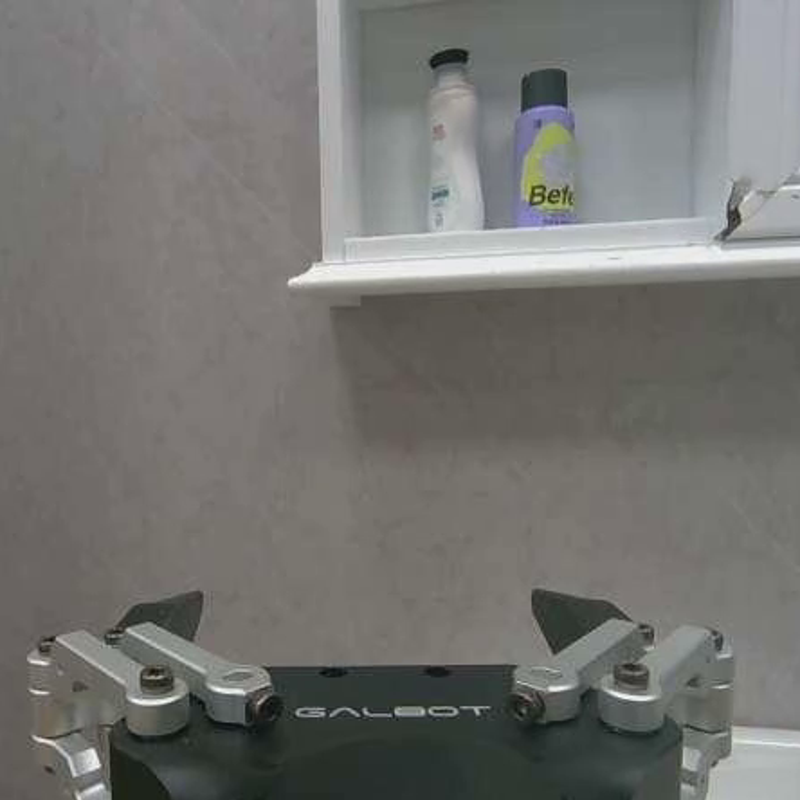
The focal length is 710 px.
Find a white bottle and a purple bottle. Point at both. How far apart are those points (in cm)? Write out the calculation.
White bottle: at (456, 181), depth: about 54.9 cm
Purple bottle: at (543, 145), depth: about 52.6 cm
Difference across the image: about 6.3 cm
Depth difference = 54.9 - 52.6 = 2.3 cm
Straight-line distance = sqrt(difference across the image^2 + depth difference^2) = sqrt(6.3^2 + 2.3^2) = 6.7 cm
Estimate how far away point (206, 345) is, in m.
0.661
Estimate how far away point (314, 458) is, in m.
0.646
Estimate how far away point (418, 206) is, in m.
0.608
